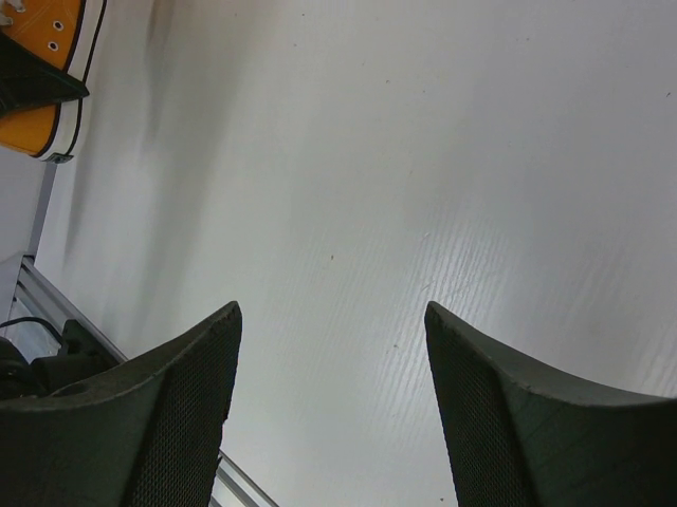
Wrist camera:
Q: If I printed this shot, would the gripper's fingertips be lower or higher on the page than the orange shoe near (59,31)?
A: Lower.
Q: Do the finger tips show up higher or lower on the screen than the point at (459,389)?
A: Higher.
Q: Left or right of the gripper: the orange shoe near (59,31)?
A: Left.
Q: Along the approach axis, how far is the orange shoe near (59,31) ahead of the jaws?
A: Approximately 309 millimeters.
